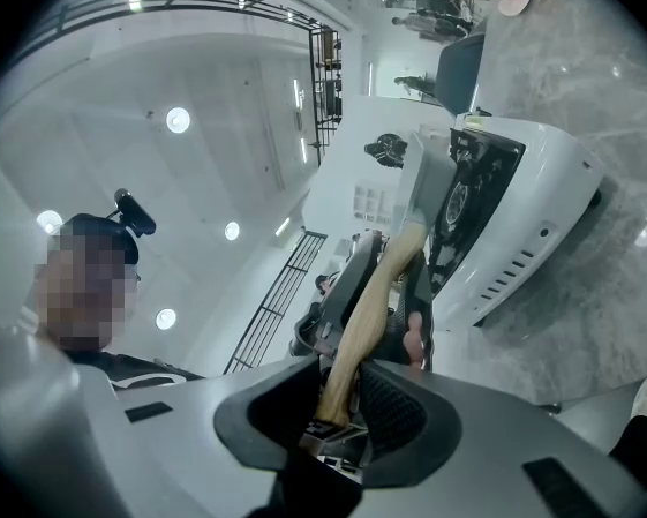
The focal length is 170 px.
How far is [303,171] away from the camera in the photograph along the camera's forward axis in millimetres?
7916

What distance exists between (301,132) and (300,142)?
0.467 meters

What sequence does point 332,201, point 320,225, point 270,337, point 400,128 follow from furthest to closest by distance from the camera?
point 320,225 > point 332,201 > point 270,337 > point 400,128

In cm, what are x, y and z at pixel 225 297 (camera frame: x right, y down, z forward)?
(-302.6, 112.7, 494.7)

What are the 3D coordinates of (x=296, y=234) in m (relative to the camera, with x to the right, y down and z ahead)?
(-0.981, -0.896, 6.407)

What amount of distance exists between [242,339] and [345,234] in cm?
419.8

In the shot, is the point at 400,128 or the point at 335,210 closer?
the point at 400,128

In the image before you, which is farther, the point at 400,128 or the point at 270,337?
the point at 270,337

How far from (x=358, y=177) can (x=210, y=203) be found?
4188mm

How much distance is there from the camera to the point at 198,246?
14.845ft

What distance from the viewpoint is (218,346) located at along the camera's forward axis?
3.962m

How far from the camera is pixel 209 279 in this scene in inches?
193.70

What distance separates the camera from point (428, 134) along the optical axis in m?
2.389

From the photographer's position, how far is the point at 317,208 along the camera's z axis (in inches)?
204.59

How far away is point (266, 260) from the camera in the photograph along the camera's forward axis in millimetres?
5687

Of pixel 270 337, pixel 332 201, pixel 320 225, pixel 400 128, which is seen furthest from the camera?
pixel 320 225

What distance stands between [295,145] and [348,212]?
15.334 ft

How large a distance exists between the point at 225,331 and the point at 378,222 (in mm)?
5145

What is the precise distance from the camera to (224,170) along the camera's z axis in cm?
474.3

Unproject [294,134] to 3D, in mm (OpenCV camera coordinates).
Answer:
(-1303, -5347, 6678)

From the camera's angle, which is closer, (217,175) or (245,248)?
(217,175)

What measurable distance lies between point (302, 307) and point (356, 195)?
3.197m

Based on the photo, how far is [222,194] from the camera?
488.4 centimetres
